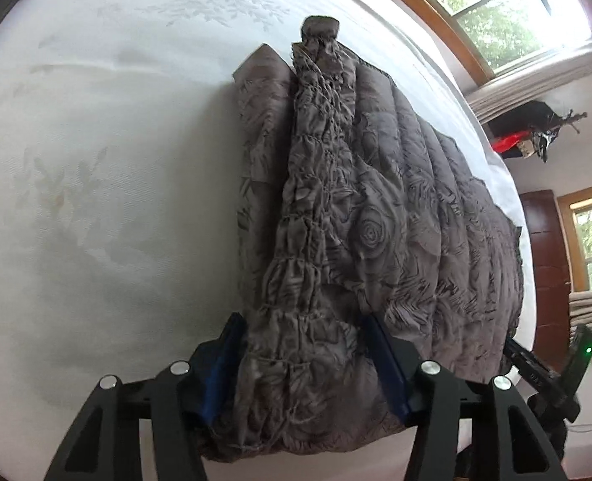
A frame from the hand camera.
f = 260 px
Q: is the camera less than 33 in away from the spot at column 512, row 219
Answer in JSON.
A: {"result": true}
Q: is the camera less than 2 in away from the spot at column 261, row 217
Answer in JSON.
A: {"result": false}
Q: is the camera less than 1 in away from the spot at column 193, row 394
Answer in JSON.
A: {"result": false}
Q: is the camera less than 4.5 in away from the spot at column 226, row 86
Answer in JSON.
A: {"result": false}
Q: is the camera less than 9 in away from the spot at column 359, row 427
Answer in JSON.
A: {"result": true}
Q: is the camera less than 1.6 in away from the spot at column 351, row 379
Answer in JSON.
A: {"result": false}
